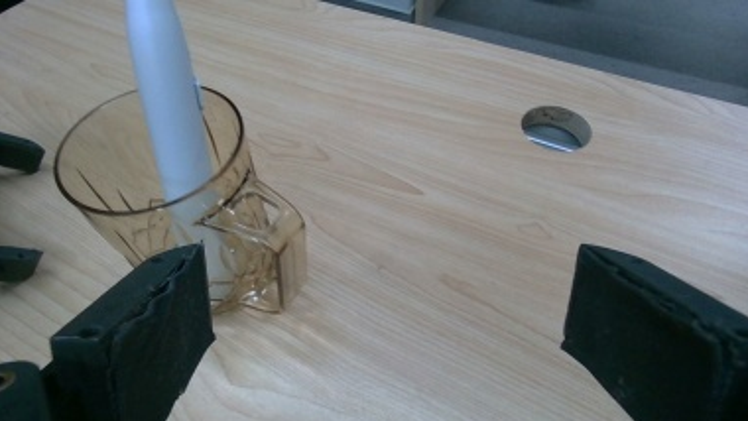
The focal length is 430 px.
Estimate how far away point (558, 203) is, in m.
0.275
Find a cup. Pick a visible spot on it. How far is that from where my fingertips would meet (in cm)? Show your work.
Where the fingertips would meet: pixel (385, 260), depth ≈ 11.2 cm
Cup: pixel (247, 223), depth ≈ 18.5 cm
Ahead = object depth − fingertip depth = 18.5 − 11.2 = 7.3 cm
Right of the fingertips ≈ -5.4 cm
Down from the fingertips ≈ -1.2 cm
Straight-line distance = √(ahead² + right² + down²) = √(7.3² + (-5.4)² + (-1.2)²) = 9.2 cm
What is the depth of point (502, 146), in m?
0.305
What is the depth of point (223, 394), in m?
0.215
